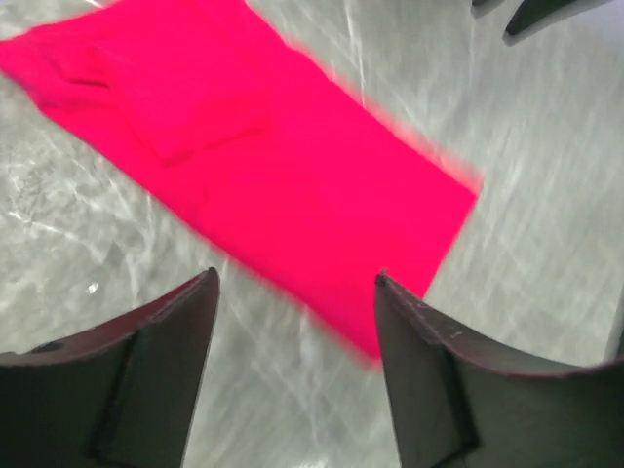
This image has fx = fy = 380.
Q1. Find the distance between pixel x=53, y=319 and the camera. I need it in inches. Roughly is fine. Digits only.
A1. 11

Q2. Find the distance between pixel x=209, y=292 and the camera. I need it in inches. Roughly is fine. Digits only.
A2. 5

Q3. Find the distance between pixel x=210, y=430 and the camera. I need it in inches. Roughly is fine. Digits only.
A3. 11

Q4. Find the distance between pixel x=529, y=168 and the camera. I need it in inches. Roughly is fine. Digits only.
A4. 17

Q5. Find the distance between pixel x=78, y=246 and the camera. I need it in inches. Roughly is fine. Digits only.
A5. 12

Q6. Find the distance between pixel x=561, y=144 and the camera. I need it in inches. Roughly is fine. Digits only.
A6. 18

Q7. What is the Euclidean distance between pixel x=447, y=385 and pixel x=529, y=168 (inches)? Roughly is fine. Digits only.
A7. 18

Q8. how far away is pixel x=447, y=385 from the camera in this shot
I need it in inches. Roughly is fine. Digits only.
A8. 3

